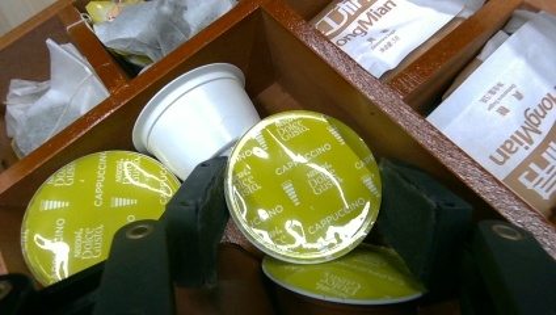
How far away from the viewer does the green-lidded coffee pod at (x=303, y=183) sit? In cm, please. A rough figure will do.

8 cm

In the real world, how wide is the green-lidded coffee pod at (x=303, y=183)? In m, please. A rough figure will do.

0.05 m

